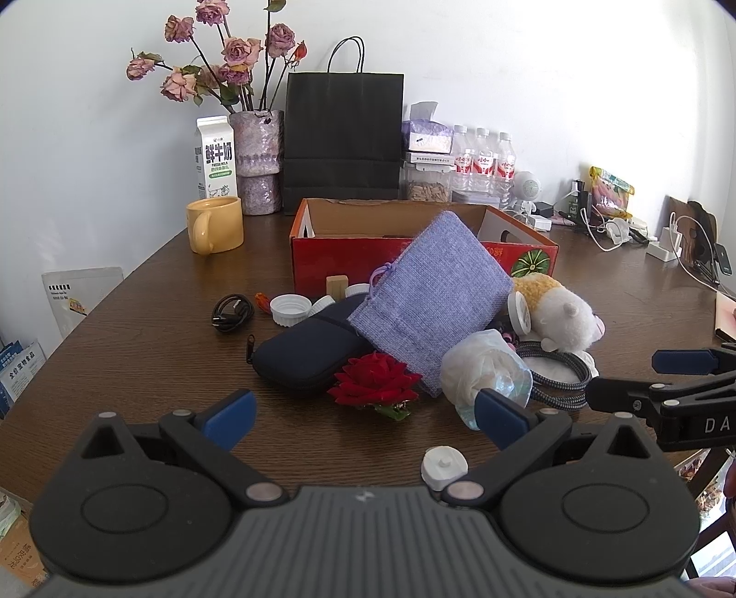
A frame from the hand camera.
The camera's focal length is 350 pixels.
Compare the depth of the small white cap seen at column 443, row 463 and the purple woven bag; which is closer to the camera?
Pretty sure it's the small white cap.
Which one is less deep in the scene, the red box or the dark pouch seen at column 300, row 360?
Pretty sure it's the dark pouch.
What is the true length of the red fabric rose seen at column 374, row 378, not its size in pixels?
Estimated 55 millimeters.
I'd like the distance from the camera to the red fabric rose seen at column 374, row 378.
The red fabric rose seen at column 374, row 378 sits about 214 millimeters away.
